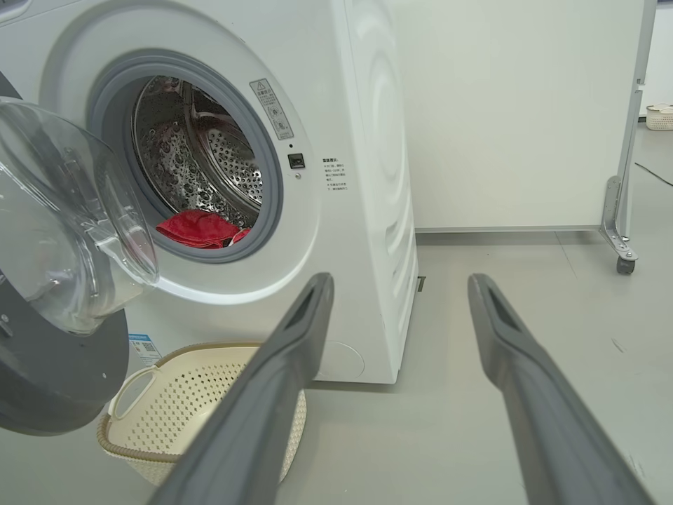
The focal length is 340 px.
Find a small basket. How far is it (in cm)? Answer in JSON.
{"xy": [145, 435], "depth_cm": 56.8}
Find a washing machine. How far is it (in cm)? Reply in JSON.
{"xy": [235, 95], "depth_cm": 44.0}
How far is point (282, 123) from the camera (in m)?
0.453
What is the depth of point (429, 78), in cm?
89.1
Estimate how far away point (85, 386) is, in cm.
32.4
